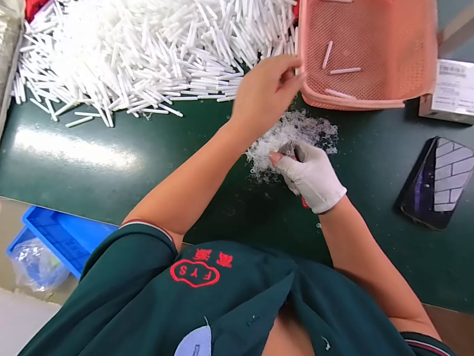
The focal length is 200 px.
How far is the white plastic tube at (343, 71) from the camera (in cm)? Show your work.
Edge pixels: (329, 72), (361, 69)
Real size: about 6.4 cm
Size in pixels = sqrt((361 - 329)^2 + (72 - 69)^2) = 32 px
Depth = focal length * real size / size in pixels = 200 * 6.4 / 32 = 40.0 cm
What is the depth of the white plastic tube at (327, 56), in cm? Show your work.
Edge pixels: (331, 40), (323, 69)
Real size: about 6.0 cm
Size in pixels = sqrt((331 - 323)^2 + (69 - 40)^2) = 30 px
Depth = focal length * real size / size in pixels = 200 * 6.0 / 30 = 40.0 cm
